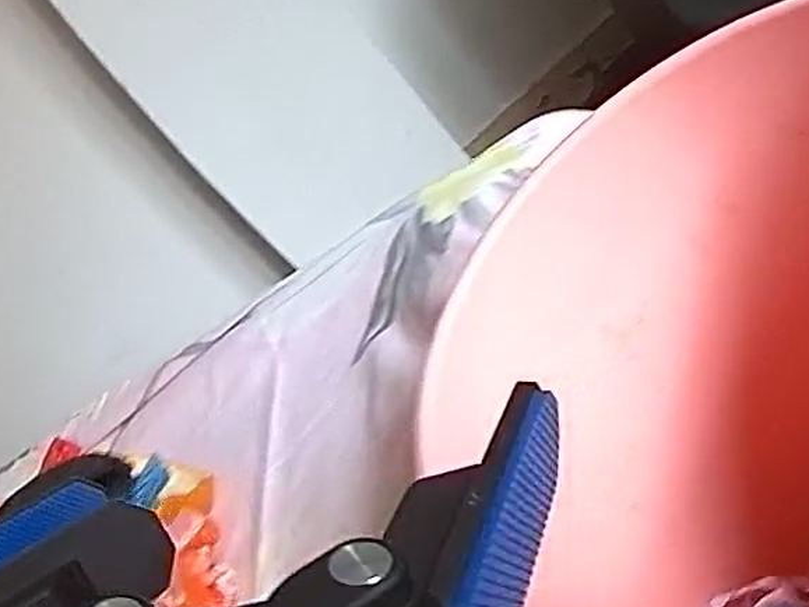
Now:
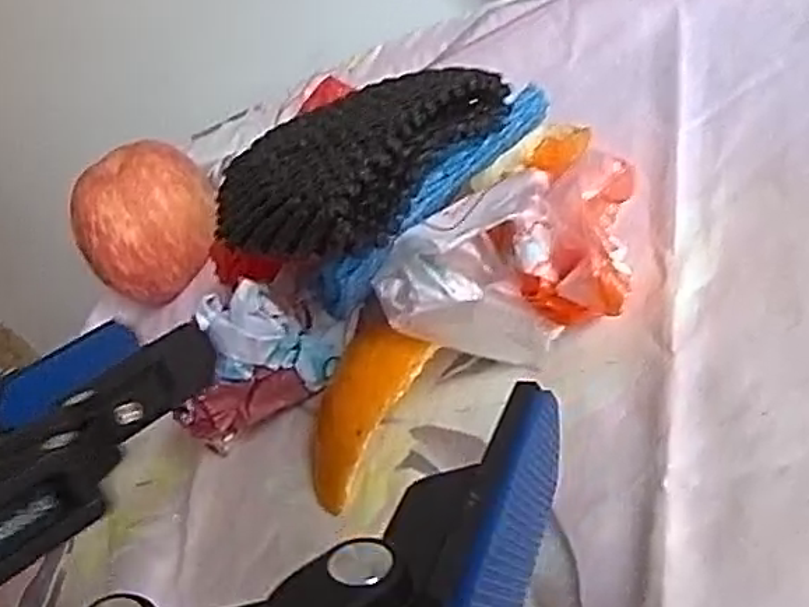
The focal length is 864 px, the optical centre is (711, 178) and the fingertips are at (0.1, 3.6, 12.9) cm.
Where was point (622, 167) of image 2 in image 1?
[220, 513]
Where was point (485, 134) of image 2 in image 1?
[121, 505]
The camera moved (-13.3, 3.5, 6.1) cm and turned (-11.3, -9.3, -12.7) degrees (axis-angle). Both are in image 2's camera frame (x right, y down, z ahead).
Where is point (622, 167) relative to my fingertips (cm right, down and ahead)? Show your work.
In image 1: (220, 513)
Lens distortion: too large to triangulate
Estimated depth ≈ 24.0 cm
Right of the camera = (x - centre x) * depth / focal length = (622 - 711) * 24.0 / 864 = -2.5 cm
Down from the camera = (y - centre y) * depth / focal length = (167 - 178) * 24.0 / 864 = -0.3 cm
From the fingertips = (right, down, depth) - fingertips = (-2.5, -0.3, 24.0) - (0.1, 3.6, 12.9) = (-2.6, -3.9, 11.1) cm
Between the fingers? no
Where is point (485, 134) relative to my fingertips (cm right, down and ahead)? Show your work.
In image 1: (121, 505)
Lens distortion: too large to triangulate
Estimated depth ≈ 24.8 cm
Right of the camera = (x - centre x) * depth / focal length = (485 - 711) * 24.8 / 864 = -6.5 cm
Down from the camera = (y - centre y) * depth / focal length = (134 - 178) * 24.8 / 864 = -1.3 cm
From the fingertips = (right, down, depth) - fingertips = (-6.5, -1.3, 24.8) - (0.1, 3.6, 12.9) = (-6.6, -4.9, 11.9) cm
Between the fingers? no
